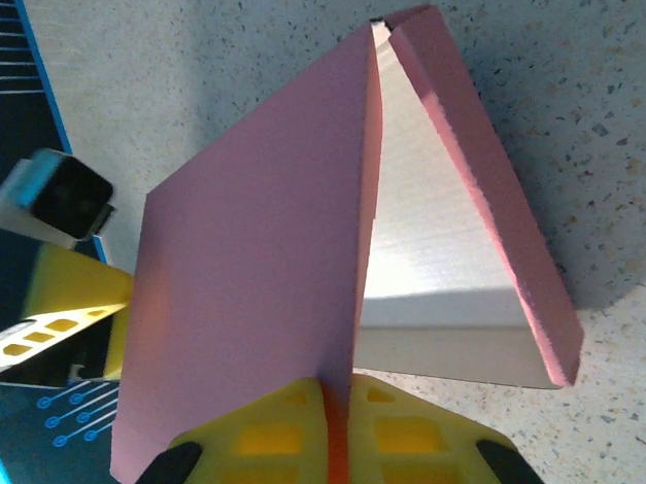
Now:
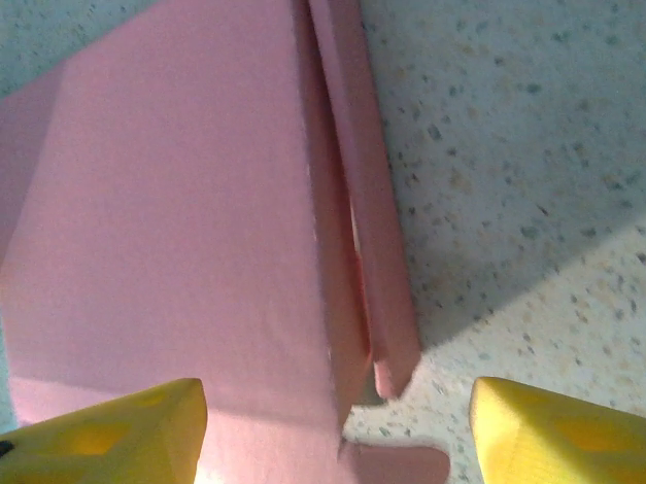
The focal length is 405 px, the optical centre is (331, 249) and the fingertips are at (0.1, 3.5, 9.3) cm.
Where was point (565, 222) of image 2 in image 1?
out of view
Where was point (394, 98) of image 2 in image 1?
[551, 110]
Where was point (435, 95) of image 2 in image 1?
[593, 97]
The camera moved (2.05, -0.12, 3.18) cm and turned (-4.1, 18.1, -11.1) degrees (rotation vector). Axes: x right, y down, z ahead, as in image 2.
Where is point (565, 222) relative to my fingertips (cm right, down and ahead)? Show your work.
Same point in image 1: out of view, so can't triangulate
Depth ≈ 11.1 cm
Right of the camera = (x - centre x) · depth / focal length = (565 - 331) · 11.1 / 405 = 6.4 cm
Down from the camera = (y - centre y) · depth / focal length = (222 - 249) · 11.1 / 405 = -0.7 cm
Offset = (right, down, depth) - fingertips = (6.4, -0.7, 11.1) - (0.1, 3.5, 9.3) = (6.3, -4.2, 1.8) cm
If I closed now, would that point be between the fingertips? no
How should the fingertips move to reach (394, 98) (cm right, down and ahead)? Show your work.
Same point in image 1: (551, 110)
Lens distortion: small, but the point shifts too little to triangulate reliably
Depth ≈ 12.6 cm
Right of the camera = (x - centre x) · depth / focal length = (394 - 331) · 12.6 / 405 = 2.0 cm
Down from the camera = (y - centre y) · depth / focal length = (98 - 249) · 12.6 / 405 = -4.7 cm
Offset = (right, down, depth) - fingertips = (2.0, -4.7, 12.6) - (0.1, 3.5, 9.3) = (1.9, -8.2, 3.3) cm
If I closed now, would that point be between the fingertips? no
